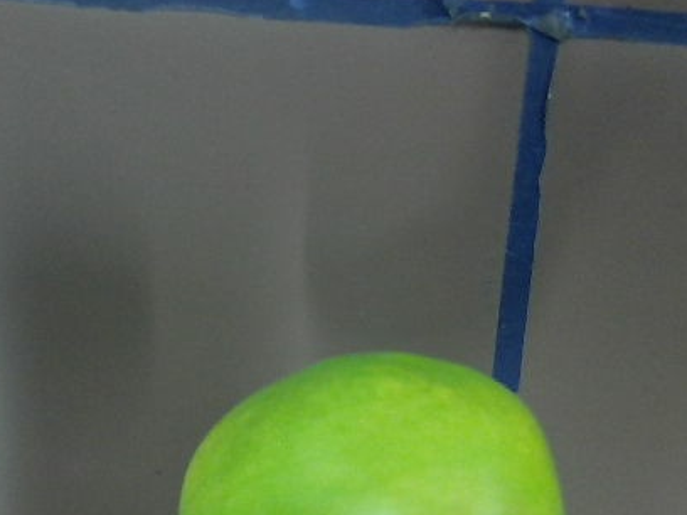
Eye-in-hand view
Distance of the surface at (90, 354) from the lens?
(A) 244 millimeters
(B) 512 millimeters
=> A
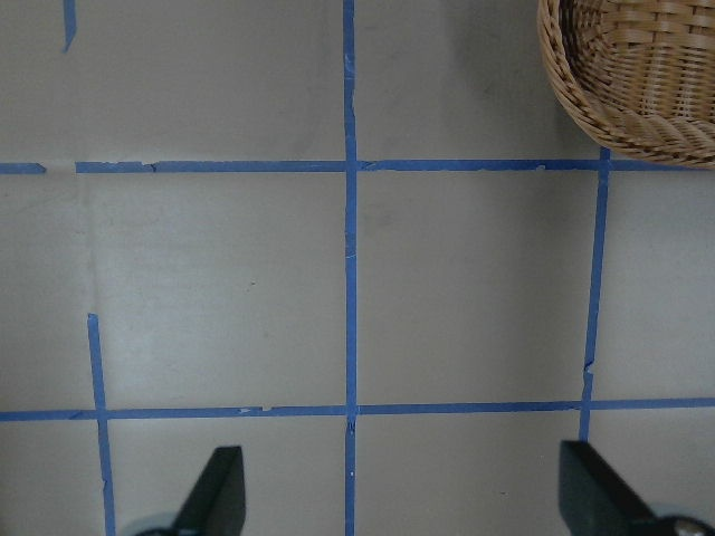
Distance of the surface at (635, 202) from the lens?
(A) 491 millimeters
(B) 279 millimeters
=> A
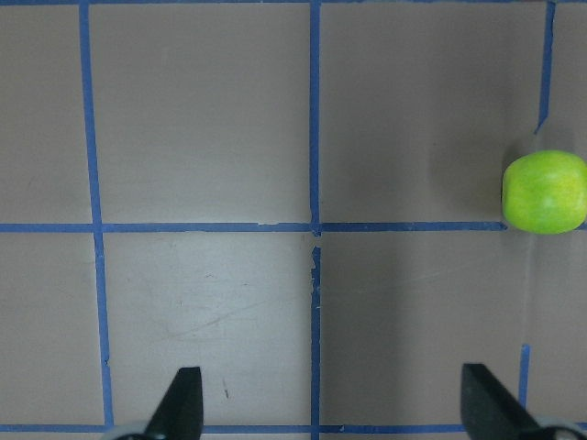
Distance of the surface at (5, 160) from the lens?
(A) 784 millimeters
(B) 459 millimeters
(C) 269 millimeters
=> B
